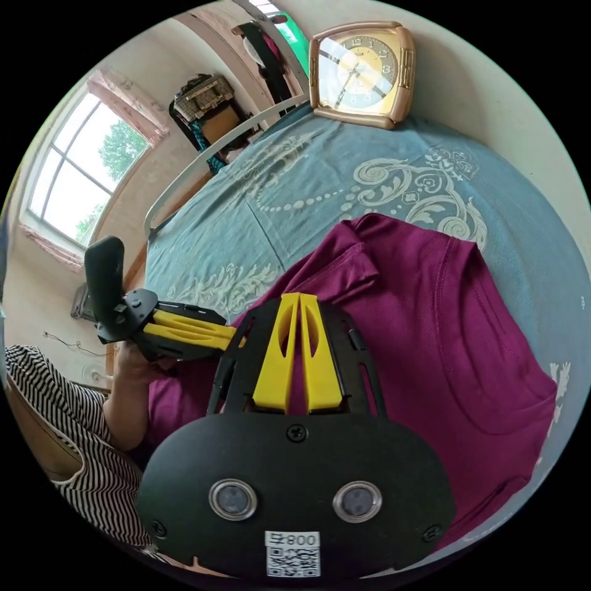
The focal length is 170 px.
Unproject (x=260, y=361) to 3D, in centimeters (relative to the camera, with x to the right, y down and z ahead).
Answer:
(-1.7, 2.7, 7.3)

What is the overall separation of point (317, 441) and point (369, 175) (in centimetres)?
37.6

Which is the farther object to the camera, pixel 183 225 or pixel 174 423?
pixel 183 225

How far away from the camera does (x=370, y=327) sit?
190mm

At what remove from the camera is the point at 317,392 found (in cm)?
6.3

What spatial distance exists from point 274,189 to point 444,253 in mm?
359

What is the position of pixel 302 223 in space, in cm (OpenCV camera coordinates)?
(0.8, -13.5, 28.1)

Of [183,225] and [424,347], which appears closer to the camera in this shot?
[424,347]

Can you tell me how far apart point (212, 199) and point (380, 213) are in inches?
20.31

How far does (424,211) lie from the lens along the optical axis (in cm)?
19.8

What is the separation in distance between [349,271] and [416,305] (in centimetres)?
9.2

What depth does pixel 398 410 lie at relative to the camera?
0.149 metres

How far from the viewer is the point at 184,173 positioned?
0.484 metres

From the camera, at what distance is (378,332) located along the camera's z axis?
0.602 feet

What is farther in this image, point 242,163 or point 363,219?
point 242,163

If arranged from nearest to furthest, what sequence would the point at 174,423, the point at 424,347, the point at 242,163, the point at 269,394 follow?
the point at 269,394
the point at 424,347
the point at 174,423
the point at 242,163

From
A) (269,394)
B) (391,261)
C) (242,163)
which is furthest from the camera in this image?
(242,163)

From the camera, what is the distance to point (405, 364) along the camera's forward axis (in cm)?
16.2

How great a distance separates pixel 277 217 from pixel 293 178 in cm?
12.5

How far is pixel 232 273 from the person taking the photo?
310mm

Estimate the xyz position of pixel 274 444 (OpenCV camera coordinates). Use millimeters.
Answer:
(-7, 43, 41)

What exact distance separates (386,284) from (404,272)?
0.095 feet

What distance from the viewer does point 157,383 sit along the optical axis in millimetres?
296
